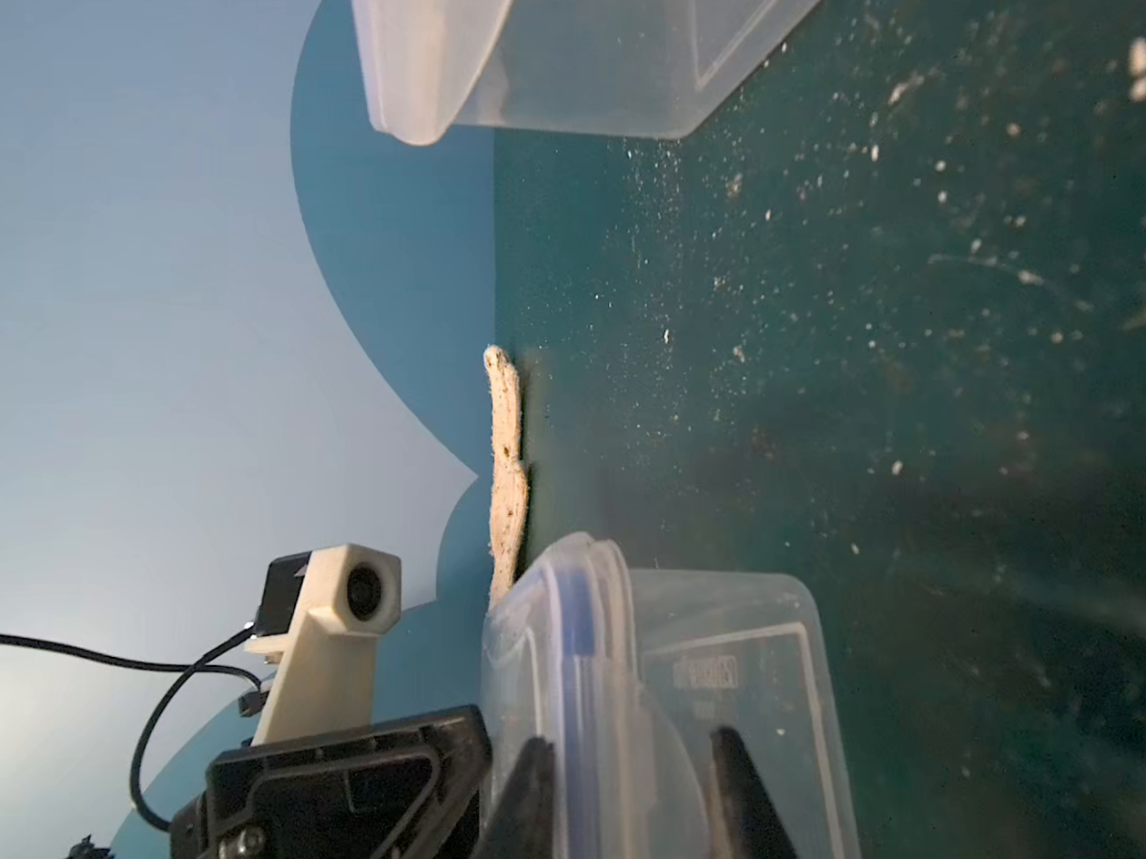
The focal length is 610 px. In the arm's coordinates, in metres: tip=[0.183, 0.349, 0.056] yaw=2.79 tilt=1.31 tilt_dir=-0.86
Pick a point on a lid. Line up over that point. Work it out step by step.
Lid: at (583, 633)
Where the gripper would land: (614, 780)
Gap right in the picture ≈ -0.002 m
Gap up in the picture ≈ 0.020 m
Picture right, in the arm's axes = (cos(yaw), sin(yaw)) = (cos(2.79), sin(2.79)) = (-0.939, 0.344)
Picture up, in the arm's axes = (-sin(yaw), cos(yaw)) = (-0.344, -0.939)
Move = gap right × picture right + gap up × picture up = -0.002 × (-0.939, 0.344) + 0.020 × (-0.344, -0.939) = (-0.005, -0.019) m
New position = tip + move = (0.183, 0.349) + (-0.005, -0.019) = (0.178, 0.330) m
Length of the move = √((-0.005)² + (-0.019)²) = 0.01965 m
Lined up before the move (within 0.02 m)? 0.01965 < 0.02, so yes
